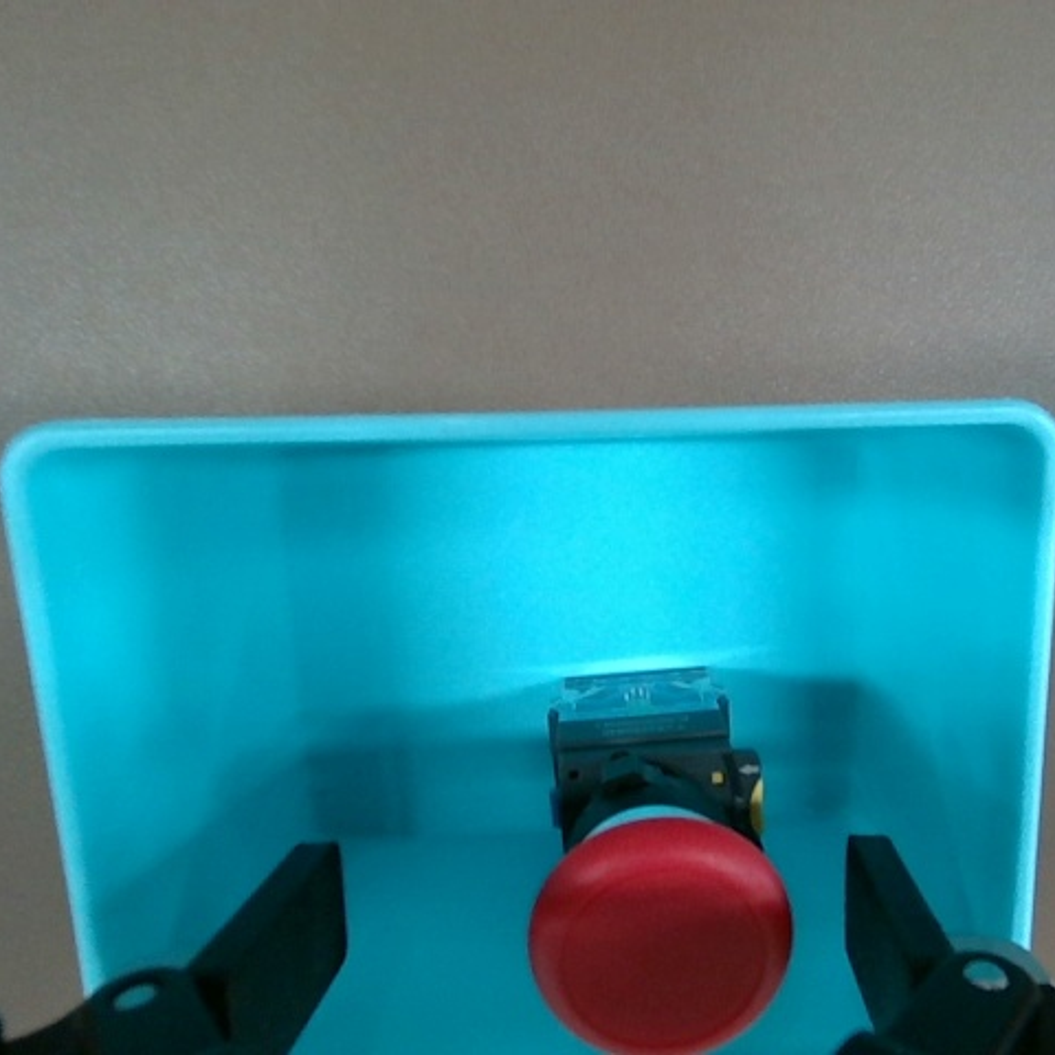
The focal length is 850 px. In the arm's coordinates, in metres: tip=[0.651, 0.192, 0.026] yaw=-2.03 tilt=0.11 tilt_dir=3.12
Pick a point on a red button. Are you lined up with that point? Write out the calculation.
Red button: pixel (662, 935)
Spot straight below the gripper: (599, 859)
Offset right in the image ≈ 0.010 m
Offset up in the image ≈ 0.014 m (as if seen from straight overhead; perspective puts the point's pixel below the landing spot)
Image right, in the arm's axes = (cos(yaw), sin(yaw)) = (cos(-2.03), sin(-2.03)) = (-0.443, -0.896)
Image up, in the arm's axes = (-sin(yaw), cos(yaw)) = (0.896, -0.443)
Move = offset right × image right + offset up × image up = 0.010 × (-0.443, -0.896) + 0.014 × (0.896, -0.443) = (0.008, -0.015) m
Target = tip + move = (0.651, 0.192) + (0.008, -0.015) = (0.659, 0.177) m
Distance to move = √(0.008² + (-0.015)²) = 0.017 m
Lined up (within 0.02 m)? 0.017 < 0.02, so yes
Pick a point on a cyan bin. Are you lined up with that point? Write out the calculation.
Cyan bin: pixel (253, 596)
Spot straight below the gripper: (599, 859)
Offset right in the image ≈ -0.070 m
Offset up in the image ≈ 0.048 m
Image right, in the arm's axes = (cos(yaw), sin(yaw)) = (cos(-2.03), sin(-2.03)) = (-0.443, -0.896)
Image up, in the arm's axes = (-sin(yaw), cos(yaw)) = (0.896, -0.443)
Move = offset right × image right + offset up × image up = -0.070 × (-0.443, -0.896) + 0.048 × (0.896, -0.443) = (0.074, 0.041) m
Target = tip + move = (0.651, 0.192) + (0.074, 0.041) = (0.725, 0.233) m
Distance to move = √(0.074² + 0.041²) = 0.085 m
Lined up (within 0.02 m)? 0.085 ≥ 0.02, so no
